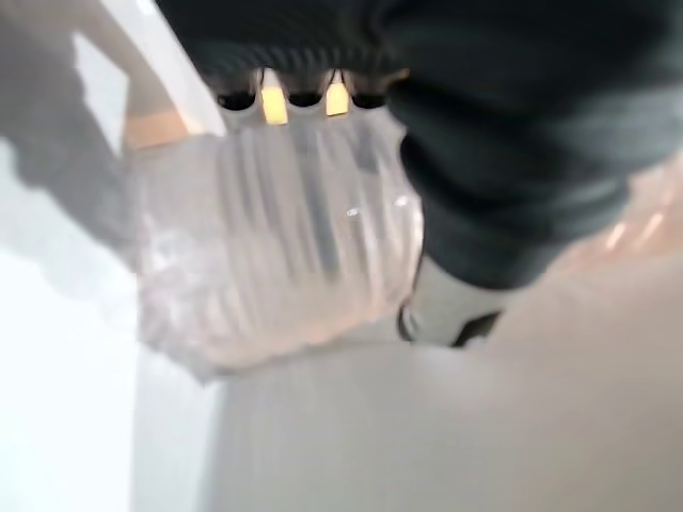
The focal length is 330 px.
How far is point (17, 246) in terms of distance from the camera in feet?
0.22

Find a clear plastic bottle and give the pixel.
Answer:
[284, 256]

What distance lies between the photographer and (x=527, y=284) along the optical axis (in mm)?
78

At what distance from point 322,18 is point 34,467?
97mm

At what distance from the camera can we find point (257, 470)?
10.8cm

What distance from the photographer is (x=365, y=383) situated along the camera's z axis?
12.3cm

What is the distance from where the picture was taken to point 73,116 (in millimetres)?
89

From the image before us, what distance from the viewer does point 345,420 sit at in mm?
116

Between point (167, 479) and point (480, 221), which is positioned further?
point (167, 479)

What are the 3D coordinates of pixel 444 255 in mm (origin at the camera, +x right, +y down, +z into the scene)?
(23, -5, 80)

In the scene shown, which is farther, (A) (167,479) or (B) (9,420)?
(A) (167,479)

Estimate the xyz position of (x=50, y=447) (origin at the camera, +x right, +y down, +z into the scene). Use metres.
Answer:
(-0.057, 0.033, 0.065)

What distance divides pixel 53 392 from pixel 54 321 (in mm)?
15

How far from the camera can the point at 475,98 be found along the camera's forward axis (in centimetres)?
5.1

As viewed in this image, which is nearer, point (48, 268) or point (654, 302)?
point (48, 268)

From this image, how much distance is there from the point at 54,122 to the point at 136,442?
0.272 feet

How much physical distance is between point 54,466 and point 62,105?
0.09 metres

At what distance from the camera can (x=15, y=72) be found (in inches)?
2.87
